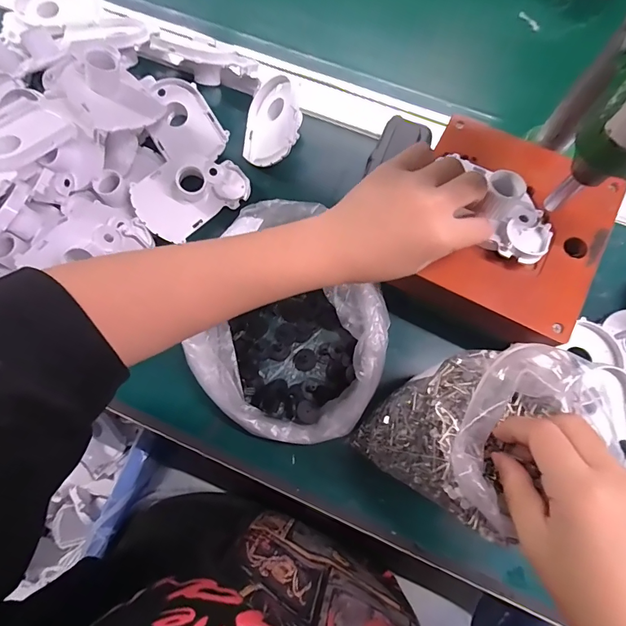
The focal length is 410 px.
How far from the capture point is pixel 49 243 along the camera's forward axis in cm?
34.8

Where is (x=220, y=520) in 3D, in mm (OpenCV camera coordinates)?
(-103, 231, 455)

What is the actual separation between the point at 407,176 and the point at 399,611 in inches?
12.43

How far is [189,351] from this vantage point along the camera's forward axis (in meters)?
0.34

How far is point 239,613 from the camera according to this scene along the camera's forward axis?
20.3 centimetres

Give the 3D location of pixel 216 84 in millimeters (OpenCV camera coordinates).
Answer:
(-102, -242, 432)

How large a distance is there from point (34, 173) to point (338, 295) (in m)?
0.28

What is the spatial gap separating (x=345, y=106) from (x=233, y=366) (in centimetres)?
28.8

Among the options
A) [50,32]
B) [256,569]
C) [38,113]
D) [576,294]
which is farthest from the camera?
[50,32]

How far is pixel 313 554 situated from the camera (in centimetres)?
33.0

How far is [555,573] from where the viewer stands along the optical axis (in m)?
0.20

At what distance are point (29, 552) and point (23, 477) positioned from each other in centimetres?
4.1

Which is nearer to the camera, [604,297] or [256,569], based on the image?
[256,569]

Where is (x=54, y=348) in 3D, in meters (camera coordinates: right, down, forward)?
(-0.139, 0.019, 0.220)

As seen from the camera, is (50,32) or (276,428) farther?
(50,32)

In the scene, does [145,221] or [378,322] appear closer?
[378,322]

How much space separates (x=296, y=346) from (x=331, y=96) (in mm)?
252

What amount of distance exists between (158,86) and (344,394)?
0.34 meters

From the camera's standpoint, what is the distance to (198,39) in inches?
17.59

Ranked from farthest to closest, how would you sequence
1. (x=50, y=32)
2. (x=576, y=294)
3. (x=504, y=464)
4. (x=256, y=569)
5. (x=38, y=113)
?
(x=50, y=32) > (x=38, y=113) > (x=576, y=294) > (x=256, y=569) > (x=504, y=464)

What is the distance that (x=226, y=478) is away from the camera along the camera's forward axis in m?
0.48

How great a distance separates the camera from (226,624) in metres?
0.19

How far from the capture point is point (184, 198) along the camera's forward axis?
38.4cm
